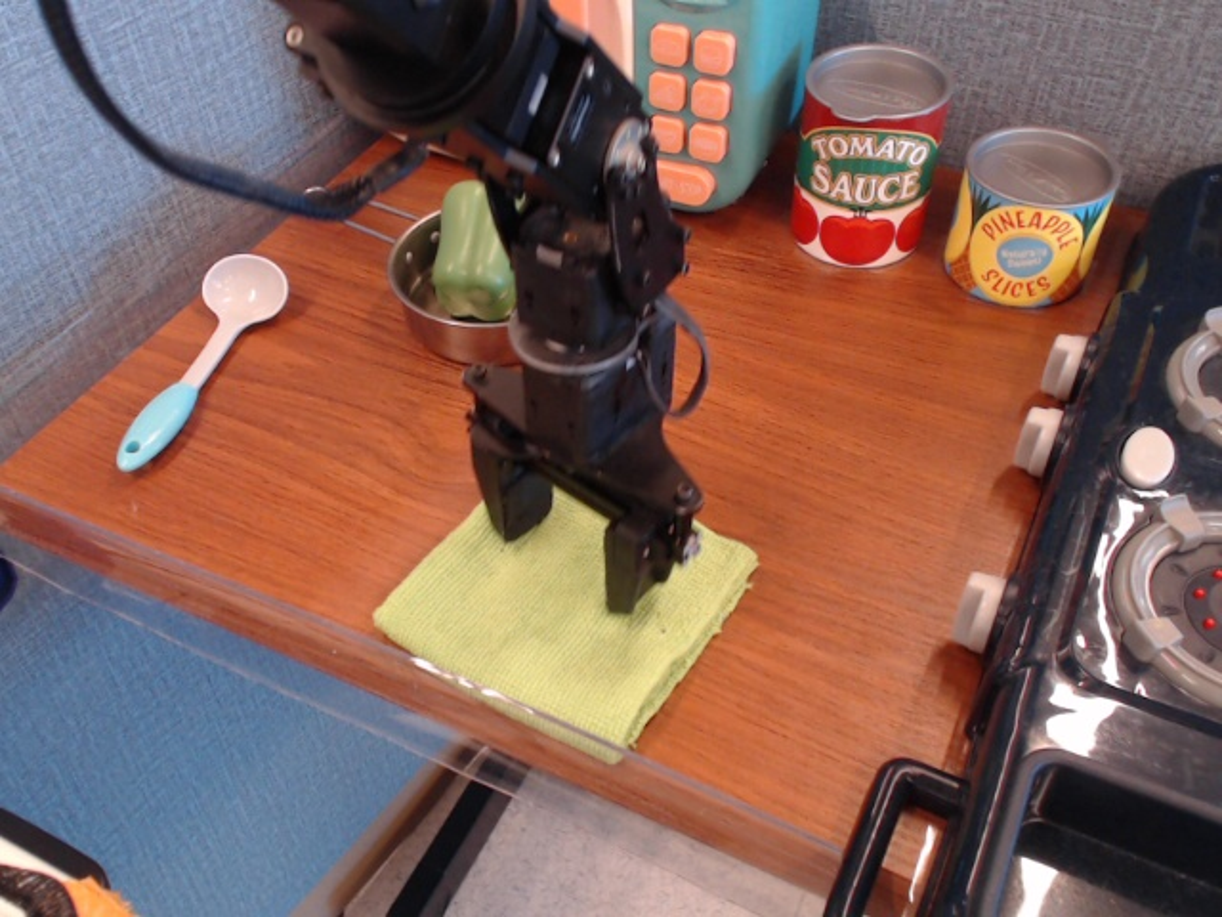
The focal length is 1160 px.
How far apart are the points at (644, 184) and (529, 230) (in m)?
0.038
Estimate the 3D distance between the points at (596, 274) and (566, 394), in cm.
4.8
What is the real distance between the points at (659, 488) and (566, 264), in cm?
8.1
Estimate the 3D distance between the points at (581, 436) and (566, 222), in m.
0.069
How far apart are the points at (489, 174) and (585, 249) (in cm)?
3.3
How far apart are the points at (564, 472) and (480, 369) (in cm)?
4.9
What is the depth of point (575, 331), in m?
0.343
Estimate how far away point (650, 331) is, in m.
0.367
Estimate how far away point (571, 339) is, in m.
0.346
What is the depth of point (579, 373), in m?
0.345
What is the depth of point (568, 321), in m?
0.342
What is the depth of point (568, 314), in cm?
34.0
